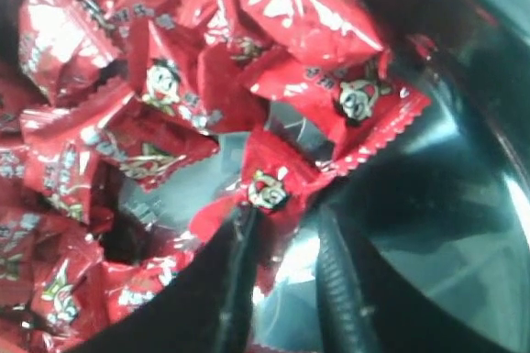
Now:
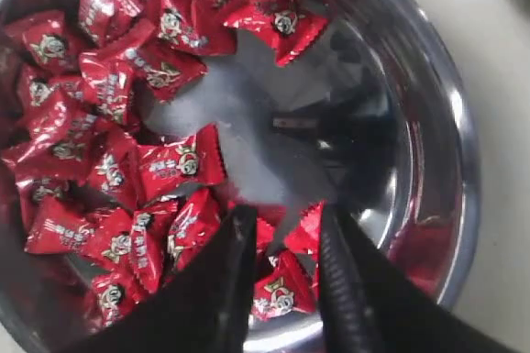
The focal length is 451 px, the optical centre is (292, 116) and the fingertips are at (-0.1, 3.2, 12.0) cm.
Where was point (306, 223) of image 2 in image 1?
out of view
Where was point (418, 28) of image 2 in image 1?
out of view
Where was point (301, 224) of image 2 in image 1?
out of view
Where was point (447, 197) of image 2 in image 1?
out of view
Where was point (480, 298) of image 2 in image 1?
out of view
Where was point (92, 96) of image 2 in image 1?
[37, 180]
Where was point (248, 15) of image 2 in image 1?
[293, 80]
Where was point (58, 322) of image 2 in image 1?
out of view
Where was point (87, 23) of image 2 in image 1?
[30, 68]
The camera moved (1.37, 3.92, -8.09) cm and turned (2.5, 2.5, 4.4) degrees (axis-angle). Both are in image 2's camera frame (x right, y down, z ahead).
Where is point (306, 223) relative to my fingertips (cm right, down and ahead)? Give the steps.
Match in image 1: out of view, so can't triangulate
Depth ≈ 20.6 cm
Right of the camera = (x − centre x) × depth / focal length = (306 − 292) × 20.6 / 451 = 0.6 cm
Down from the camera = (y − centre y) × depth / focal length = (223 − 116) × 20.6 / 451 = 4.9 cm
From the fingertips = (right, down, depth) − fingertips = (0.6, 4.9, 20.6) − (-0.1, 3.2, 12.0) = (0.7, 1.7, 8.6) cm
If I closed now, would that point be between the fingertips? no
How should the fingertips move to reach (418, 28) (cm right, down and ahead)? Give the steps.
Match in image 1: out of view, so can't triangulate
Depth ≈ 15.9 cm
Right of the camera = (x − centre x) × depth / focal length = (418 − 292) × 15.9 / 451 = 4.4 cm
Down from the camera = (y − centre y) × depth / focal length = (28 − 116) × 15.9 / 451 = -3.1 cm
From the fingertips = (right, down, depth) − fingertips = (4.4, -3.1, 15.9) − (-0.1, 3.2, 12.0) = (4.5, -6.3, 3.9) cm
If I closed now, would that point be between the fingertips? no
